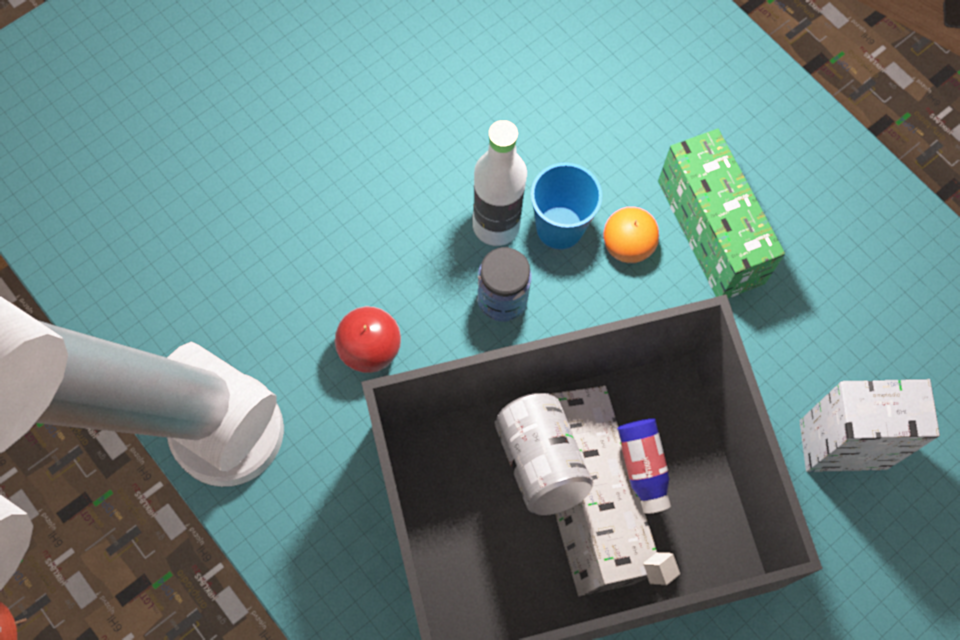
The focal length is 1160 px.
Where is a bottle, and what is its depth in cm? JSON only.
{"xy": [645, 464], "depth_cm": 124.2}
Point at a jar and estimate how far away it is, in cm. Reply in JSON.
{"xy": [504, 284], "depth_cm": 132.4}
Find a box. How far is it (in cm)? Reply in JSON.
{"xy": [868, 425], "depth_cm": 120.8}
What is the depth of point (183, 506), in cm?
224.5
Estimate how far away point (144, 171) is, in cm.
147.1
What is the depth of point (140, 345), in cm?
139.2
